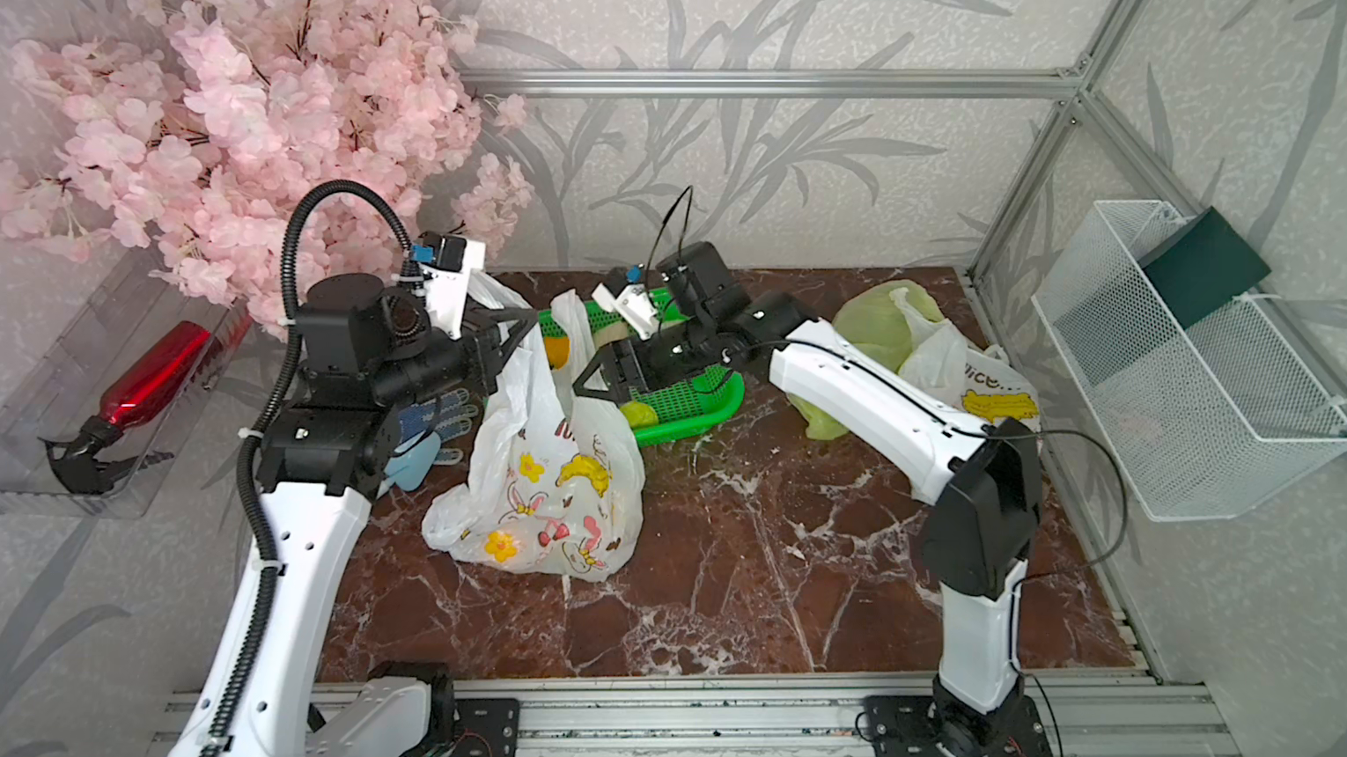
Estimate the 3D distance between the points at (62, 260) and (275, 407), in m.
0.242
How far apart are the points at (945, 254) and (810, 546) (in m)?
0.671
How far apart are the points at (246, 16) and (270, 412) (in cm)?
48.2
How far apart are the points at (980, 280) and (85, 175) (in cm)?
133.6
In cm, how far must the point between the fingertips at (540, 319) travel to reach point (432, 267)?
13.5
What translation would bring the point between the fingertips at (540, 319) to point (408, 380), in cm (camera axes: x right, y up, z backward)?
-9.6, -5.4, 11.1
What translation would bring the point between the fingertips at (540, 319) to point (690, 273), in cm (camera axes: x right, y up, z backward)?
15.3, 4.5, 1.9
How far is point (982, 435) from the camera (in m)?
0.506
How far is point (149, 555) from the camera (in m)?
0.751
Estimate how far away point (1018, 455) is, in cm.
49.4
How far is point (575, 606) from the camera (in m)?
0.847
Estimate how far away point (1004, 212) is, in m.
1.149
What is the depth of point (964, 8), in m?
0.906
